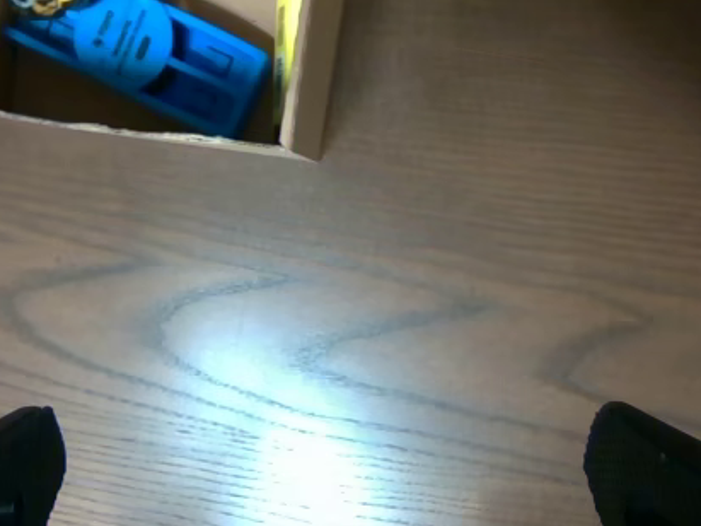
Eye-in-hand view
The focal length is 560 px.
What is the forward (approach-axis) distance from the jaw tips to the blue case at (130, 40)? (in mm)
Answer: 231 millimeters.
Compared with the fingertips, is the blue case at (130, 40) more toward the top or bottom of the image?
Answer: Top.
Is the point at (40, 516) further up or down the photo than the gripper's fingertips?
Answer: Down.
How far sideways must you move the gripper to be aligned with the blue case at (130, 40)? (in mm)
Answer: 100 millimeters to the left.
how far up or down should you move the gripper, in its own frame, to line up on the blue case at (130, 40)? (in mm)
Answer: 48 millimeters up.
